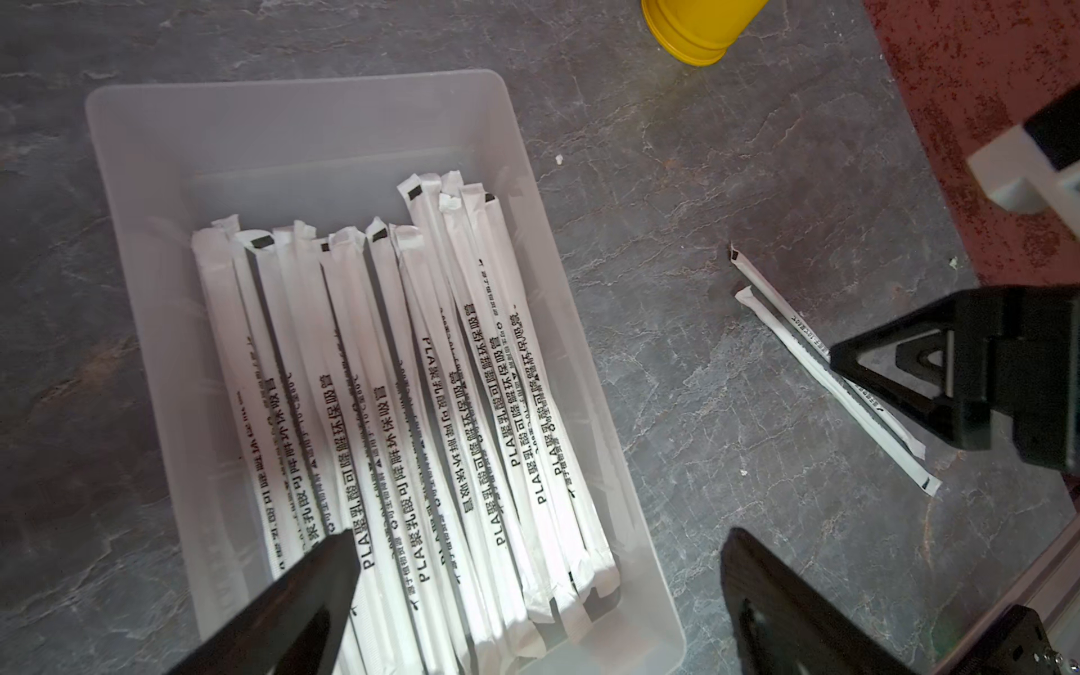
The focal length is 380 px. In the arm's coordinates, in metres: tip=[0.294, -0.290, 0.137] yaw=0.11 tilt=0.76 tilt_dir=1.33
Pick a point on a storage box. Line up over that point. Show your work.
Storage box: at (275, 153)
Spot straight below the gripper: (467, 486)
Gap right in the image ≈ -0.110 m
Gap up in the image ≈ 0.163 m
Image right, in the arm's axes = (cos(yaw), sin(yaw)) = (cos(0.11), sin(0.11)) = (0.994, 0.110)
Image up, in the arm's axes = (-sin(yaw), cos(yaw)) = (-0.110, 0.994)
Move = gap right * image right + gap up * image up = -0.110 * (0.994, 0.110) + 0.163 * (-0.110, 0.994) = (-0.127, 0.150) m
New position = tip + move = (0.294, -0.290) + (-0.127, 0.150) = (0.167, -0.140) m
Distance to move = sqrt((-0.127)^2 + 0.150^2) = 0.197 m
Lined up already (within 0.02 m)? 0.197 >= 0.02, so no
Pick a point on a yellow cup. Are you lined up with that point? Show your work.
Yellow cup: at (695, 29)
Spot straight below the gripper: (467, 486)
Gap right in the image ≈ 0.170 m
Gap up in the image ≈ 0.325 m
Image right, in the arm's axes = (cos(yaw), sin(yaw)) = (cos(0.11), sin(0.11)) = (0.994, 0.110)
Image up, in the arm's axes = (-sin(yaw), cos(yaw)) = (-0.110, 0.994)
Move = gap right * image right + gap up * image up = 0.170 * (0.994, 0.110) + 0.325 * (-0.110, 0.994) = (0.133, 0.342) m
New position = tip + move = (0.294, -0.290) + (0.133, 0.342) = (0.427, 0.052) m
Distance to move = sqrt(0.133^2 + 0.342^2) = 0.367 m
Lined up (within 0.02 m)? 0.367 >= 0.02, so no
